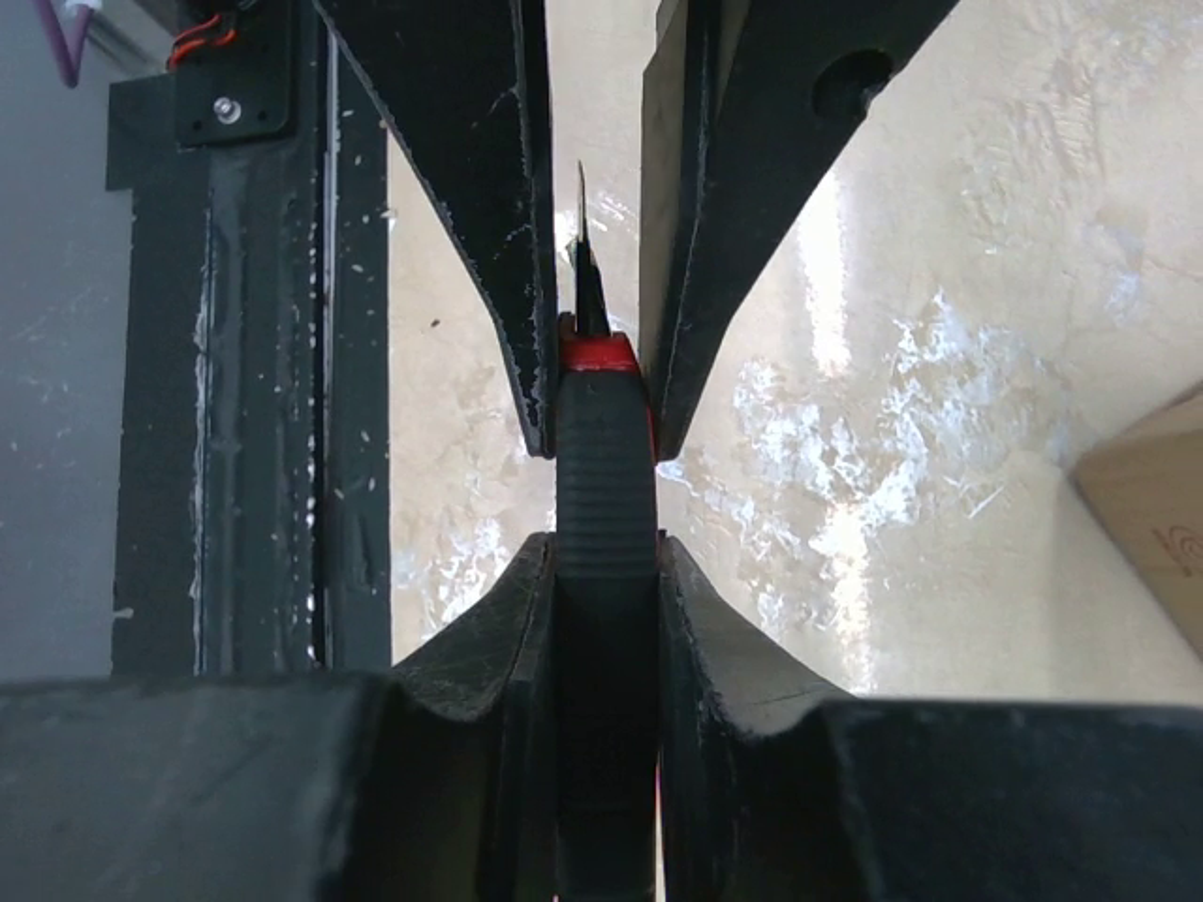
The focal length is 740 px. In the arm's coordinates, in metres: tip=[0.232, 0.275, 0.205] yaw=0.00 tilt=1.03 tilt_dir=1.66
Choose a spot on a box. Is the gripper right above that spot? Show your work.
Box: at (1141, 478)
Spot straight below the gripper: (609, 551)
Offset right in the image ≈ 0.169 m
Offset up in the image ≈ 0.029 m
Image right, in the arm's axes = (cos(yaw), sin(yaw)) = (cos(0.00), sin(0.00)) = (1.000, 0.000)
Image up, in the arm's axes = (-sin(yaw), cos(yaw)) = (0.000, 1.000)
Move = offset right × image right + offset up × image up = 0.169 × (1.000, 0.000) + 0.029 × (0.000, 1.000) = (0.169, 0.029) m
Target = tip + move = (0.232, 0.275) + (0.169, 0.029) = (0.401, 0.304) m
Distance to move = √(0.169² + 0.029²) = 0.171 m
Lined up (within 0.02 m)? 0.171 ≥ 0.02, so no
